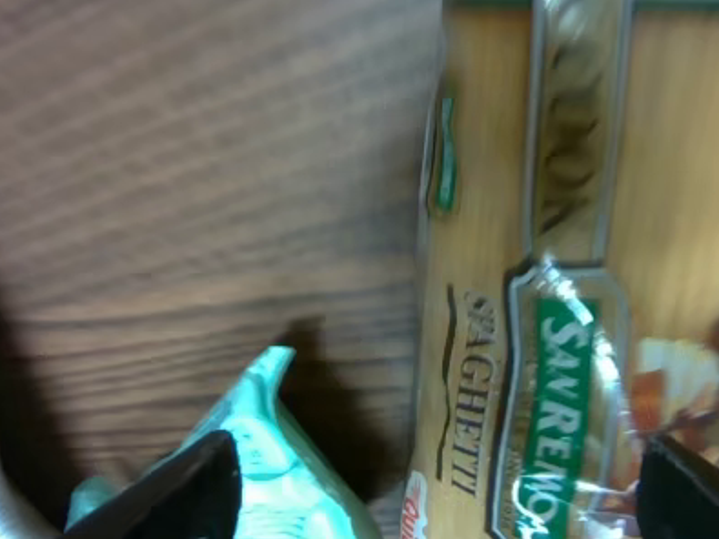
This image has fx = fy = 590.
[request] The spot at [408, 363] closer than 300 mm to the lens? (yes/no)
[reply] Yes.
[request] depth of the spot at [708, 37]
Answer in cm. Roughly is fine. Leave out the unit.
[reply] 10
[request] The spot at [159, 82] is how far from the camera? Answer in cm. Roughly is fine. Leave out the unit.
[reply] 17
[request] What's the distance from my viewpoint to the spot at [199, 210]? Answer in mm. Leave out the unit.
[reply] 183
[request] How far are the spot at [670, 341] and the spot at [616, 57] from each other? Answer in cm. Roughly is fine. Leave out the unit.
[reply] 6
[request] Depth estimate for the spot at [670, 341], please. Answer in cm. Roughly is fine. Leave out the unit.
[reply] 12
